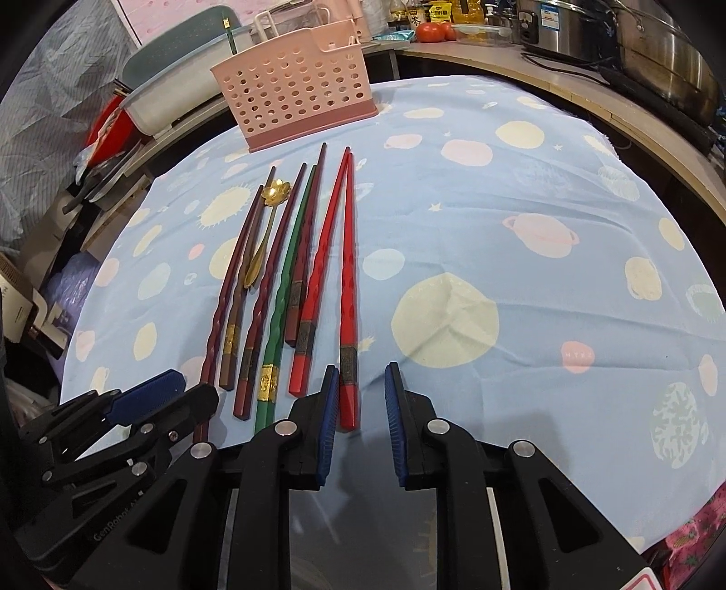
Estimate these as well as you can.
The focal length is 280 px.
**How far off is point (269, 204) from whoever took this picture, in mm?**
227

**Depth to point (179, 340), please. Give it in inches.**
6.6

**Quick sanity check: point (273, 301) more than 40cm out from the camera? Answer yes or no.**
no

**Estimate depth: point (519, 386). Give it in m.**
0.108

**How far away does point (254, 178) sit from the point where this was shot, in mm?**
270

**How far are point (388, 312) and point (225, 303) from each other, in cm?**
11.0

